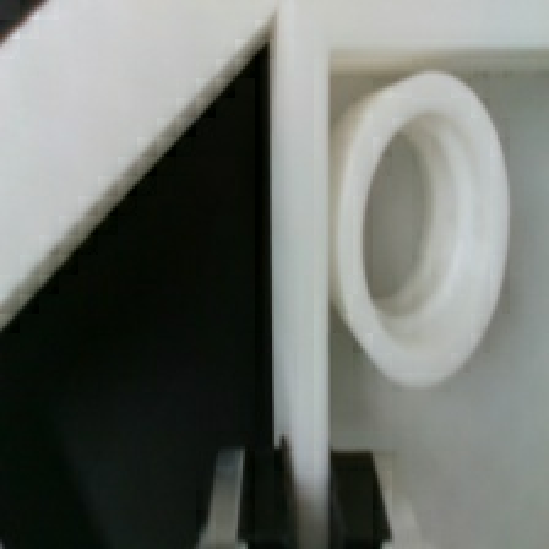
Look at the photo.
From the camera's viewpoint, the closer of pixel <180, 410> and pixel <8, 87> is pixel <8, 87>.
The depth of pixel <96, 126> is 74 mm.
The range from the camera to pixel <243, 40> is 82 mm.
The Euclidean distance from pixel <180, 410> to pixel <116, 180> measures 44 mm.
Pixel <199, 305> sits 107 mm from the camera.
